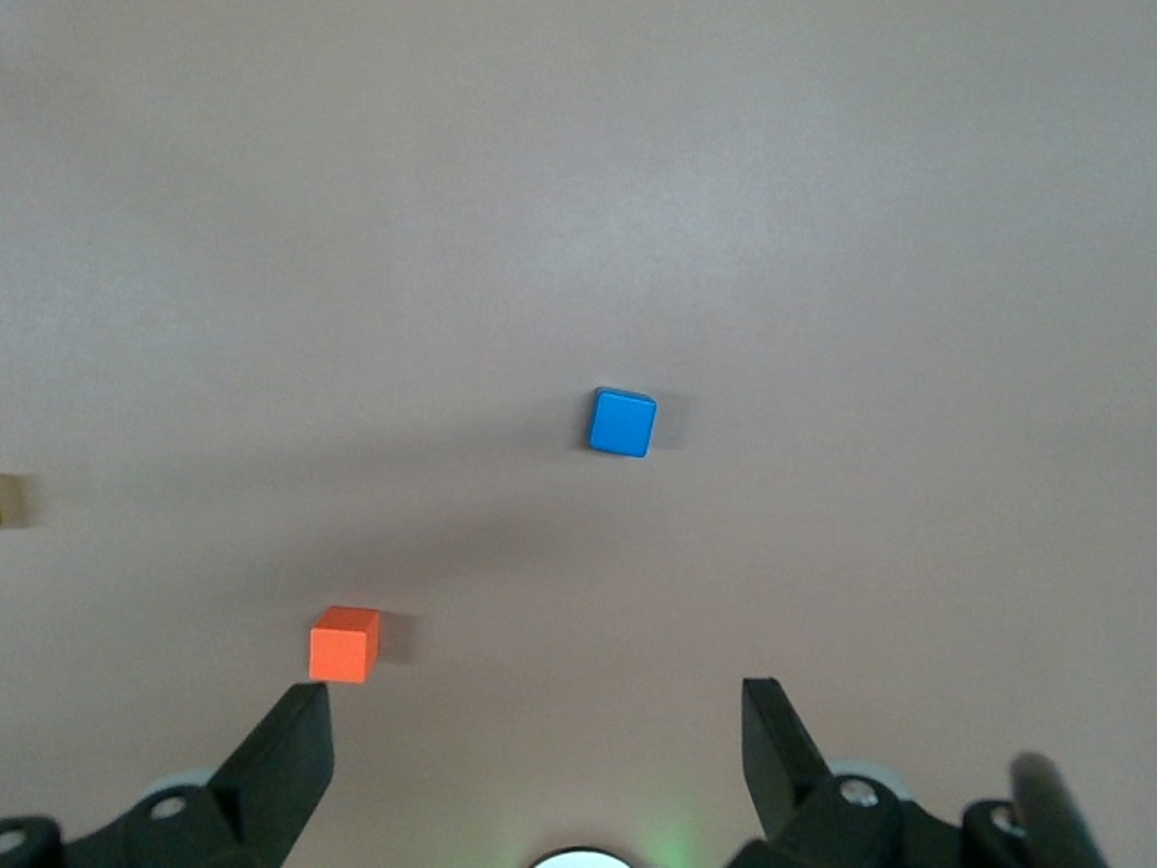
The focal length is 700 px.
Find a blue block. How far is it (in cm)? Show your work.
Position in the image: (624, 422)
Opposite edges: (590, 417), (653, 430)
Apparent size = sqrt((653 - 590)**2 + (430 - 417)**2) = 64 px
Real size ~ 5.5 cm
Distance = focal length * real size / apparent size = 700 * 5.5 / 64 = 60.2 cm
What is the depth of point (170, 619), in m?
0.669
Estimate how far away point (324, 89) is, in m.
0.589
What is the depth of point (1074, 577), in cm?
67.9
